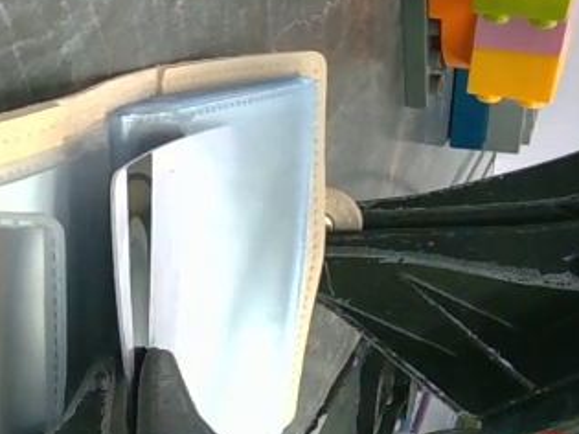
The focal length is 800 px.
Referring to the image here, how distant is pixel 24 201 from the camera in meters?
0.12

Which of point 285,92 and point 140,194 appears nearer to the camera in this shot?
point 140,194

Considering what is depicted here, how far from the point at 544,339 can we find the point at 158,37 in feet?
0.44

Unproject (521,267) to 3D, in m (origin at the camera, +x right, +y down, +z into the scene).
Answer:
(0.053, 0.012, 0.201)

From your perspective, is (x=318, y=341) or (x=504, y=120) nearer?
(x=318, y=341)

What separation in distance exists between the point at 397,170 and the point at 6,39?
0.926ft

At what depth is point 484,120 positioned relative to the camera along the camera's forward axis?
1.594 feet

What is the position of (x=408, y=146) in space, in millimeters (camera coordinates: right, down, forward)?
(54, -33, 396)

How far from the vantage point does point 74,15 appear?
12.9 centimetres

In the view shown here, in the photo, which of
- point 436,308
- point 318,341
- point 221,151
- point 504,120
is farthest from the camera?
point 504,120

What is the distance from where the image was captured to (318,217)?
206 mm

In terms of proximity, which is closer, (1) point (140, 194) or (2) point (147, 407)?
(2) point (147, 407)

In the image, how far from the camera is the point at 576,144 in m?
0.71

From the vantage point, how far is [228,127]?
0.546 feet

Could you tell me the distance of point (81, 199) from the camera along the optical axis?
0.437ft

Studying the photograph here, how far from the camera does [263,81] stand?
0.19 metres

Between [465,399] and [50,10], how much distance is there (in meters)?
0.16

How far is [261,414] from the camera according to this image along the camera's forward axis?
20.1 cm

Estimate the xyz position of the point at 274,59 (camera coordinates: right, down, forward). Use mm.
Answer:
(-4, -37, 192)

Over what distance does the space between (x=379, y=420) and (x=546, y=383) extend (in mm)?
194

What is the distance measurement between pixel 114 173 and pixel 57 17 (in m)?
0.03

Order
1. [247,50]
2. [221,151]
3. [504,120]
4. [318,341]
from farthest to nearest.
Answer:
[504,120] > [318,341] > [247,50] > [221,151]
